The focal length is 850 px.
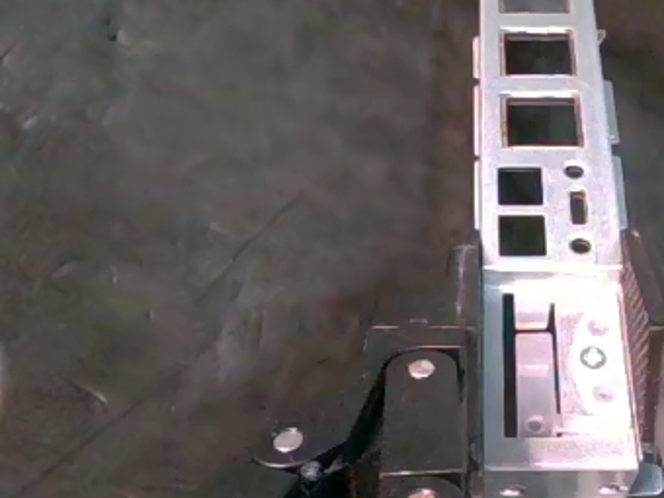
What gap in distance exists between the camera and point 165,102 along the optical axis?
0.15m

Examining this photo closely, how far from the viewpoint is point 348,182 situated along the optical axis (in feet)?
0.56

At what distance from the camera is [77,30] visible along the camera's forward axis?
15.0 centimetres

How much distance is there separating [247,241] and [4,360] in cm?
4.4

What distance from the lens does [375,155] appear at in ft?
0.58

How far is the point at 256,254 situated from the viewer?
0.15 meters

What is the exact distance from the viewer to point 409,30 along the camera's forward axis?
0.19 meters

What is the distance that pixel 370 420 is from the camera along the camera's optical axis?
0.383 ft

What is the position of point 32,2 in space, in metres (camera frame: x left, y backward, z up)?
(0.046, -0.147, 0.039)

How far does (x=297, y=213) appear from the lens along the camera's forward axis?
163 mm

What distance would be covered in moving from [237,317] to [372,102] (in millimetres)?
58

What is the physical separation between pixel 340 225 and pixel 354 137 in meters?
0.02

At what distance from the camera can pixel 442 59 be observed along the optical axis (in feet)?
0.65

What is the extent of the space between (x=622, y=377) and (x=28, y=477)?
0.10m

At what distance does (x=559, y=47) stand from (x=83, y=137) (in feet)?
0.36

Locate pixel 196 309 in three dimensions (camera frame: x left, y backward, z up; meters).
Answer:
(0.021, -0.147, -0.010)

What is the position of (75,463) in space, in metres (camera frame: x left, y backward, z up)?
(0.036, -0.130, -0.031)

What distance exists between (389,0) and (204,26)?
5.0 centimetres
